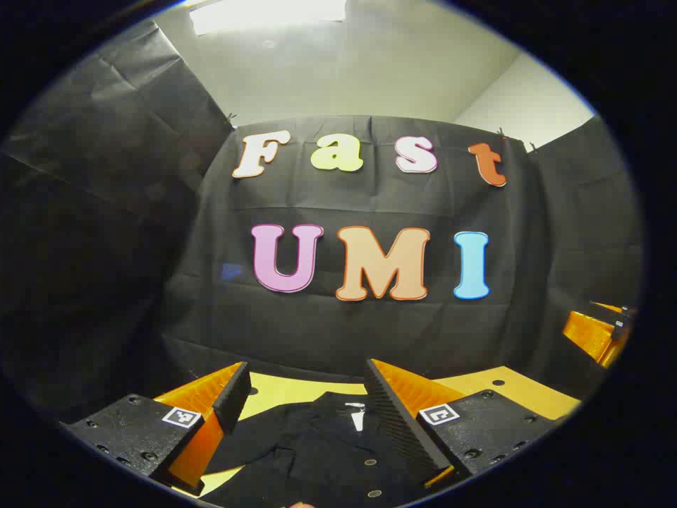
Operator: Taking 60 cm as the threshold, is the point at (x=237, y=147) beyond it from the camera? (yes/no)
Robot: yes
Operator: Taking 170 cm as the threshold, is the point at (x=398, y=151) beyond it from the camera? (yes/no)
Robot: no
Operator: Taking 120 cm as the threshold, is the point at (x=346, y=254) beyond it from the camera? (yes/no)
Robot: no
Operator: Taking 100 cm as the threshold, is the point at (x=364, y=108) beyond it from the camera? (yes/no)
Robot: yes
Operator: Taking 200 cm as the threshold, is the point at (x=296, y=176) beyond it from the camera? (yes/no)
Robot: no
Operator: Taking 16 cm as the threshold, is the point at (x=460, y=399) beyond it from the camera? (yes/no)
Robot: no
